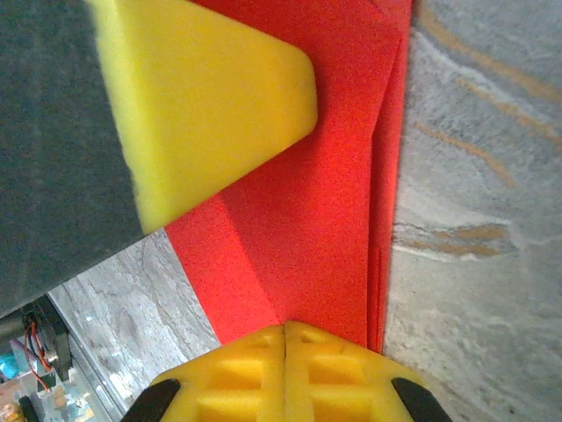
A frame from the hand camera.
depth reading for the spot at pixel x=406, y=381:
6.2 cm
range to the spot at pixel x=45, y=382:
34.7 cm
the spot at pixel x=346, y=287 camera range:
7.7 cm
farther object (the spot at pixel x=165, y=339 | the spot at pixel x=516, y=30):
the spot at pixel x=165, y=339
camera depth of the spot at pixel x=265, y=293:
9.9 cm
